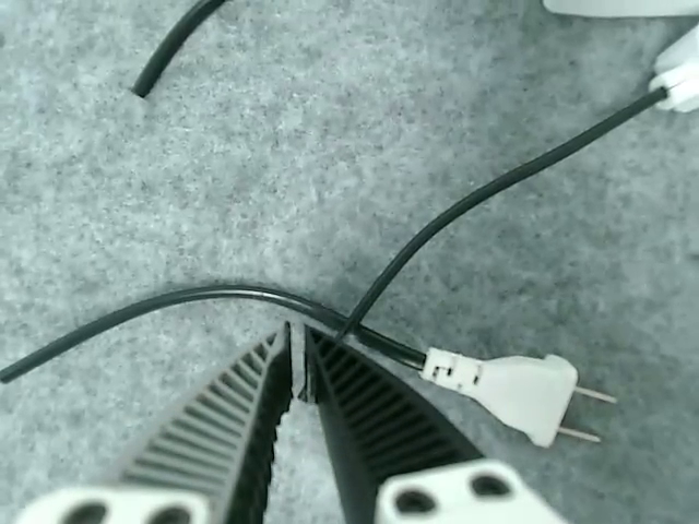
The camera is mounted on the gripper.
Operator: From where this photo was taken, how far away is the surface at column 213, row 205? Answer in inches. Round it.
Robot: 5
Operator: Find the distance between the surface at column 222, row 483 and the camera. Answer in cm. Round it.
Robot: 8
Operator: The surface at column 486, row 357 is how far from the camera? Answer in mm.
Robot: 130
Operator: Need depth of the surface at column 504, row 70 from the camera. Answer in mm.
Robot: 126
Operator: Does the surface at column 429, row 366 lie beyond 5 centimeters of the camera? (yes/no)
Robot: Yes
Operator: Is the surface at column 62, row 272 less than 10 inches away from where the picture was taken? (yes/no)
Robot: Yes
